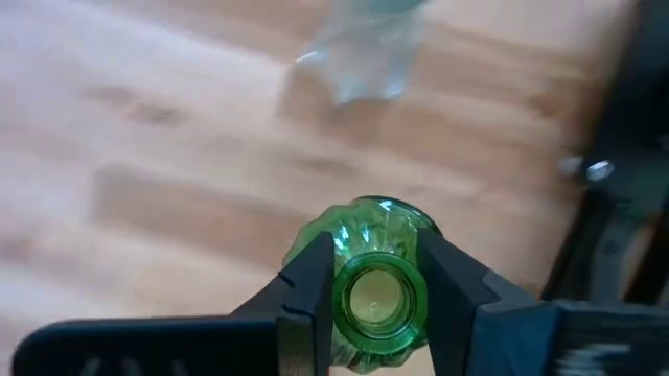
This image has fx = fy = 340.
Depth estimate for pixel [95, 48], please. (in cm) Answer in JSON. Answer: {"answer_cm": 20.6}
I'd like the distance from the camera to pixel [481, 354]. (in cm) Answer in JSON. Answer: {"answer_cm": 5.8}
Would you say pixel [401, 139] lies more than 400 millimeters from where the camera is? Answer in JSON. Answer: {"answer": false}
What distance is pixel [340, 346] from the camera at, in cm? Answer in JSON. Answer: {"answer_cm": 8.9}
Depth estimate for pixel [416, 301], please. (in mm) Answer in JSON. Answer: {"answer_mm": 88}
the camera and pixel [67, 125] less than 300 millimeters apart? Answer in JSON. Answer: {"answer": true}
